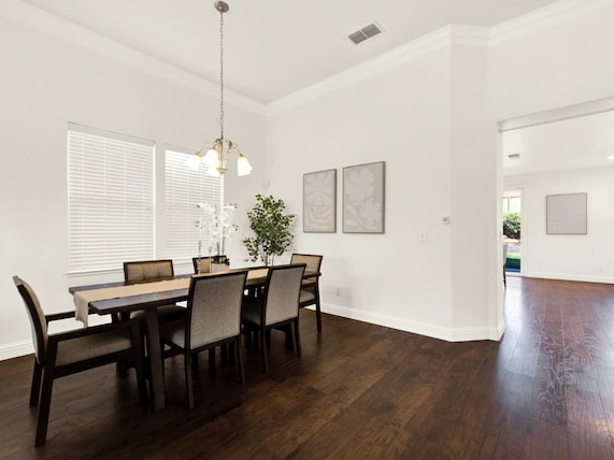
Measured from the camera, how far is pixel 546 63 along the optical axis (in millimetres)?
3095

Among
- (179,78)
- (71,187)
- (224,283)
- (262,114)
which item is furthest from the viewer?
(262,114)

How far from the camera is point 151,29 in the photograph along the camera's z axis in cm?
351

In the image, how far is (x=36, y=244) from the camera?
3.27 metres

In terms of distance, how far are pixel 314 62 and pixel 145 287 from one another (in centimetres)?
340

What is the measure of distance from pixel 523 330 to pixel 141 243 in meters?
4.87

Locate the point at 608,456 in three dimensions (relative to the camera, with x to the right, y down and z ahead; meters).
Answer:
(1.64, 1.23, 1.68)

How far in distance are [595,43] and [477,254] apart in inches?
87.3

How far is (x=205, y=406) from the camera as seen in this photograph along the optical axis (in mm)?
2220

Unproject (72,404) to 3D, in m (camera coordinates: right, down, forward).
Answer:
(-1.65, 1.24, 2.28)

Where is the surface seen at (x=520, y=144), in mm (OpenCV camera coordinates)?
(4086, -1629, 5932)

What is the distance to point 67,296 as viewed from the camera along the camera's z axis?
137 inches

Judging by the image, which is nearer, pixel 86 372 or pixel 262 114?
pixel 86 372

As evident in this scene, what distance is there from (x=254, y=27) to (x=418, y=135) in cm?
221

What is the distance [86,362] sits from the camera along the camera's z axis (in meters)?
2.00

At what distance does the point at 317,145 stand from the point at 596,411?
412 centimetres

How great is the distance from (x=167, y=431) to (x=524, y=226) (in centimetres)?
959

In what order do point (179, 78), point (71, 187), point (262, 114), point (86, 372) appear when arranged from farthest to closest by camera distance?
point (262, 114) → point (179, 78) → point (71, 187) → point (86, 372)

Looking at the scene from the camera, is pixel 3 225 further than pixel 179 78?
No

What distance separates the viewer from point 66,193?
3470 millimetres

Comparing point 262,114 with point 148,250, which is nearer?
point 148,250

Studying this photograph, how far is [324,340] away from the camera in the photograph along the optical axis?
355 cm

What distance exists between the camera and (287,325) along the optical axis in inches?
129
